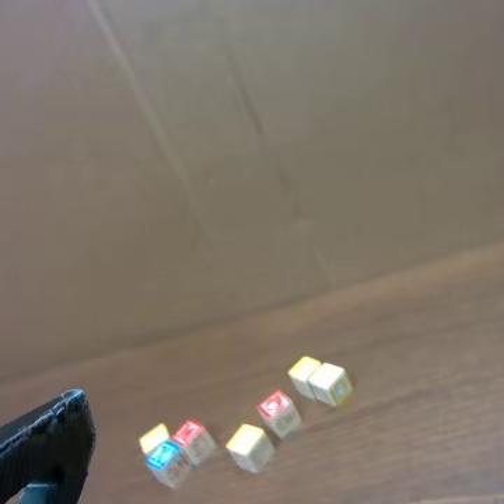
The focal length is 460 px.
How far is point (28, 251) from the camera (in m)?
0.77
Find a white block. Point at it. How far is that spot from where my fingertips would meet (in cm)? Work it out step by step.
Where the fingertips would meet: at (308, 416), depth ≈ 9.5 cm
White block: at (277, 410), depth ≈ 46.7 cm
Forward = object depth − fingertip depth = 46.7 − 9.5 = 37.2 cm
Right of the fingertips ≈ -3.3 cm
Down from the fingertips ≈ 13.1 cm
Straight-line distance = √(forward² + right² + down²) = √(37.2² + (-3.3)² + 13.1²) = 39.6 cm
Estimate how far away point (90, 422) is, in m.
0.10
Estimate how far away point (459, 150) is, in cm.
60.1
